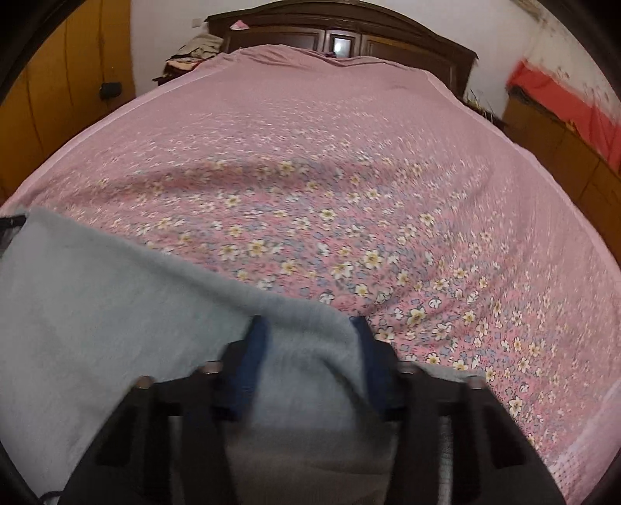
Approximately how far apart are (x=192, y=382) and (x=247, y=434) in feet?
0.10

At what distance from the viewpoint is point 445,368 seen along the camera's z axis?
0.300ft

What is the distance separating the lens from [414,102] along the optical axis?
497 millimetres

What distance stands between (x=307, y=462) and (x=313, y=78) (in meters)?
0.84

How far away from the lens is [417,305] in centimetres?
11.4

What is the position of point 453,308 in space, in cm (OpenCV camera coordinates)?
(7.9, 2.6, 11.3)

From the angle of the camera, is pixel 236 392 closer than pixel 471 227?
Yes

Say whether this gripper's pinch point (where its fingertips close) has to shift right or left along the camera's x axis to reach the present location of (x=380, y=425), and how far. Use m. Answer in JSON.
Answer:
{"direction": "right", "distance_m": 0.028}

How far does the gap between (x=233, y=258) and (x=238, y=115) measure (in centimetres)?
27.6

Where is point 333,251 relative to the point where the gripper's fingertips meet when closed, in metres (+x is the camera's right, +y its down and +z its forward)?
(0.012, -0.042, 0.002)

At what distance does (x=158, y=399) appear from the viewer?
0.06 m

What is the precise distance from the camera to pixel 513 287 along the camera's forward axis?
0.397ft

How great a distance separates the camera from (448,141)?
27.3 cm

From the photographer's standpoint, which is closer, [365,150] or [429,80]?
[365,150]

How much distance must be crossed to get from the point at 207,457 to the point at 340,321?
76mm

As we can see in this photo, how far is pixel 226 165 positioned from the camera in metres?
0.15

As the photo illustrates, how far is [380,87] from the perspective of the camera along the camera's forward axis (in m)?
0.60

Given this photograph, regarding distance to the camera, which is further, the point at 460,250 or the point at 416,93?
the point at 416,93

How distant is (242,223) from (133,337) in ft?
0.30

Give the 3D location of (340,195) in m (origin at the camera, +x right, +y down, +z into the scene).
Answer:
(0.021, -0.045, 0.157)

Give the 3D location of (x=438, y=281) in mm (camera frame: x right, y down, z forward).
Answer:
(73, 11, 123)

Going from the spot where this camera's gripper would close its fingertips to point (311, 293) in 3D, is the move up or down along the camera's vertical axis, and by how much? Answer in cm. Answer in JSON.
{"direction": "up", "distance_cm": 2.1}

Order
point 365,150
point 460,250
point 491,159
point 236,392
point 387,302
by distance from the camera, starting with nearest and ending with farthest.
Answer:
1. point 236,392
2. point 387,302
3. point 460,250
4. point 365,150
5. point 491,159

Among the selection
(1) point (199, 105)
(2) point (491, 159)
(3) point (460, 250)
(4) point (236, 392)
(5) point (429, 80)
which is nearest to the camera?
(4) point (236, 392)

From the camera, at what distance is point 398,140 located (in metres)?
0.24

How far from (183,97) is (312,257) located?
622mm

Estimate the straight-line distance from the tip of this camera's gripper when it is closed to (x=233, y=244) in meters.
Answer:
0.06
